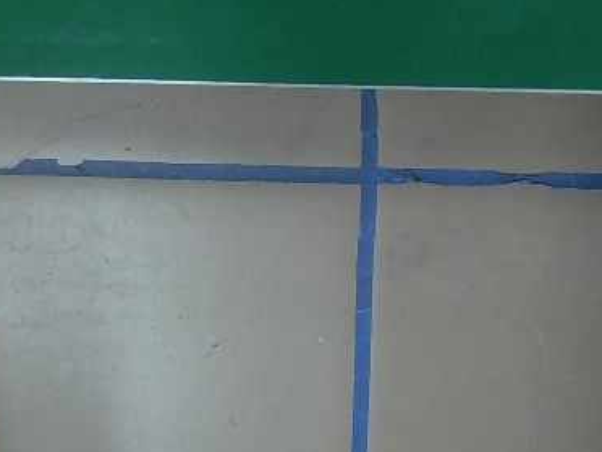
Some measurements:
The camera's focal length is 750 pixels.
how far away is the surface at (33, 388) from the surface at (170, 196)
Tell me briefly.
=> Straight line: 15.7 cm.
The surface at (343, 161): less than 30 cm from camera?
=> no
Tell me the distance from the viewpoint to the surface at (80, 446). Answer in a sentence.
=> I'd estimate 50.1 cm.
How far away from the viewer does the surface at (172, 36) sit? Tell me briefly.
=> 38.6 cm, roughly.
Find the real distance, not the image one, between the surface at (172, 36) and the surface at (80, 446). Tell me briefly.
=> About 27.9 cm.
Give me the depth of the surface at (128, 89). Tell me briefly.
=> Roughly 46.6 cm.
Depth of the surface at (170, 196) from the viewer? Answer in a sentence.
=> That's 47.3 cm.
